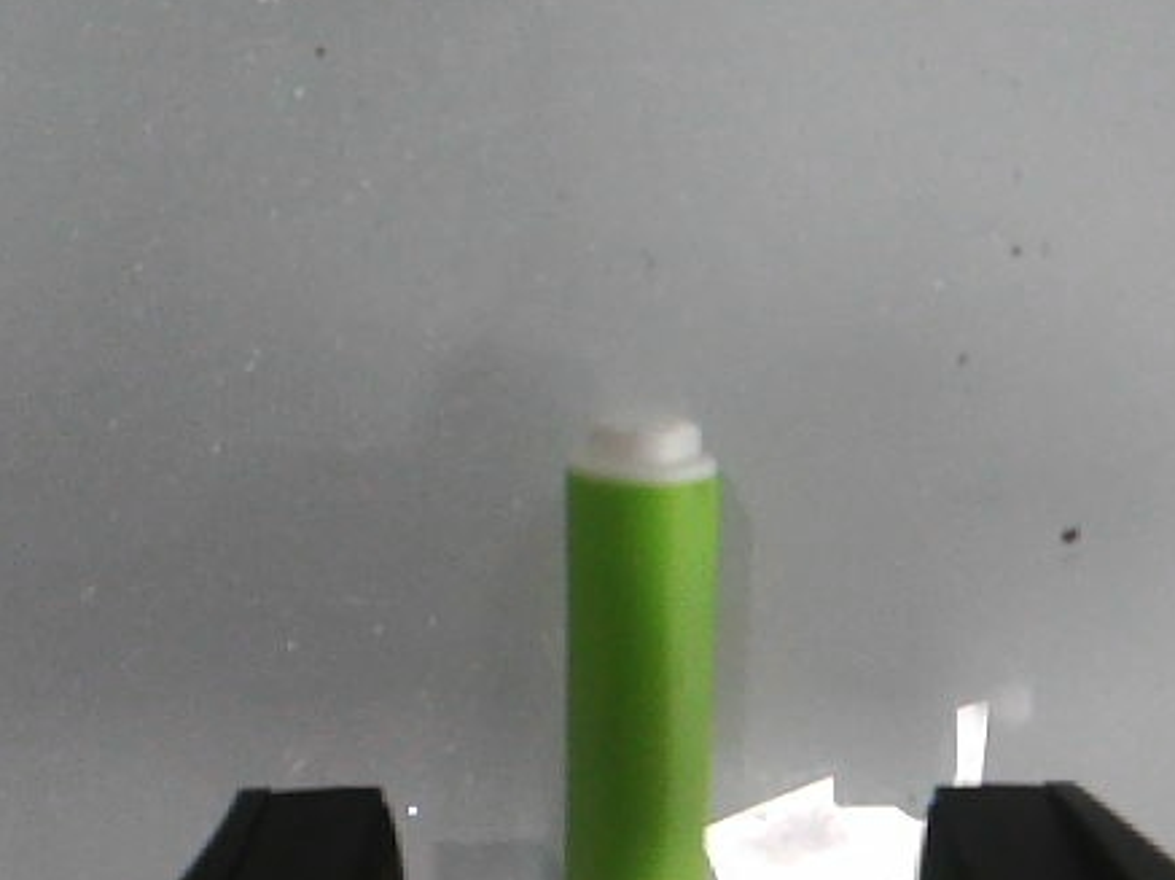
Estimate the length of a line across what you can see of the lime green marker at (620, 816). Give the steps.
Actual size ~ 1.6 cm
Opposite edges: (567, 816), (709, 817)
Apparent size = sqrt((709 - 567)**2 + (817 - 816)**2) = 142 px
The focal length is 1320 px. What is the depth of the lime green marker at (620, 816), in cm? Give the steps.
Distance from the camera = focal length * actual size / apparent size = 1320 * 1.6 / 142 = 14.9 cm
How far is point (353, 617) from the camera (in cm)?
14.7
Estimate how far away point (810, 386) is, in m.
0.144
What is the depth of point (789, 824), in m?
0.152
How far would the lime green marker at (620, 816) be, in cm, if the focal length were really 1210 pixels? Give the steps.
Distance from the camera = focal length * actual size / apparent size = 1210 * 1.6 / 142 = 13.6 cm
